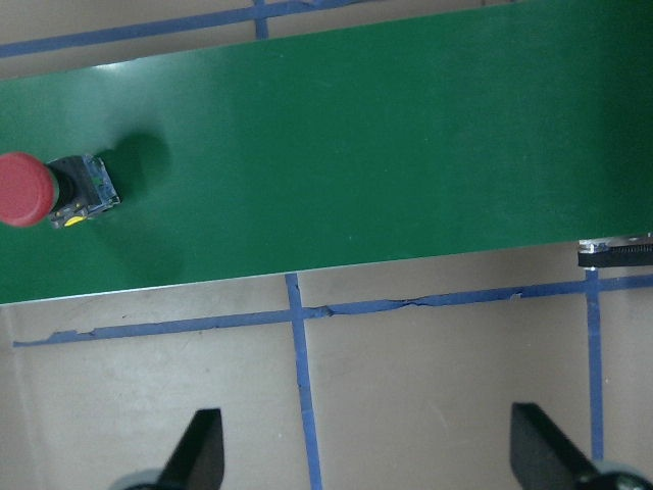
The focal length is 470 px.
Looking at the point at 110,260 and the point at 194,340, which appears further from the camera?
the point at 194,340

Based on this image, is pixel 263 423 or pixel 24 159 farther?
pixel 263 423

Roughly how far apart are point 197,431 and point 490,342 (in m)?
0.309

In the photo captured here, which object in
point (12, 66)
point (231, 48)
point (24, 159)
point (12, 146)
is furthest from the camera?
point (12, 66)

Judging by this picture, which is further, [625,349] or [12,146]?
[625,349]

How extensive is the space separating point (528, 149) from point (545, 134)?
0.014 metres

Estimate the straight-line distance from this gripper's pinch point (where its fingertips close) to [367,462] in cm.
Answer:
28.1

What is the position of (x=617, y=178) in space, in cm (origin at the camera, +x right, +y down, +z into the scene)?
(18.0, -4.2, 29.4)

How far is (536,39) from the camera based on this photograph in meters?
0.285

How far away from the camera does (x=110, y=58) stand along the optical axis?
14.56 inches

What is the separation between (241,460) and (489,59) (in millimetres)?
371

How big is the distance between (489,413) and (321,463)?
0.488 feet

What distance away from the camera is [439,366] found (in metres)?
0.393

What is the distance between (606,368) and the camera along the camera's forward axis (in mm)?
385

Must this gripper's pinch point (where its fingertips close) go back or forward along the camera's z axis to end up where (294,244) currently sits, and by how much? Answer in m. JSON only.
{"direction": "forward", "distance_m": 0.152}

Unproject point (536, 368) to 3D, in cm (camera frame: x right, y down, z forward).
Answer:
(17.0, 10.1, 38.8)

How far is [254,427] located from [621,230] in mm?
319

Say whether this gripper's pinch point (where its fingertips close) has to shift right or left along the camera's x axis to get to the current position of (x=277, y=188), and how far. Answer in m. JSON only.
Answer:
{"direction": "left", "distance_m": 0.045}

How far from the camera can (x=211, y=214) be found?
0.315 m

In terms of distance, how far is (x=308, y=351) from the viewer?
39.7 centimetres

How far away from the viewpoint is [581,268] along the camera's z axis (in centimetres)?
37.4

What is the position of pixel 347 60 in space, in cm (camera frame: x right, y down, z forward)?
(1.2, -11.4, 29.3)

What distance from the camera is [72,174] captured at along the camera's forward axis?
0.950 feet

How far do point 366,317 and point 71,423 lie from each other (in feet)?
0.911

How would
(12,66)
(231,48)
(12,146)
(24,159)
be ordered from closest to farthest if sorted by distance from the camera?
(24,159)
(231,48)
(12,146)
(12,66)

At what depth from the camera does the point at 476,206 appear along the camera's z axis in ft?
0.989

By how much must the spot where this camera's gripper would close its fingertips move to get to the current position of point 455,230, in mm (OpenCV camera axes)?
(69, -67, 144)
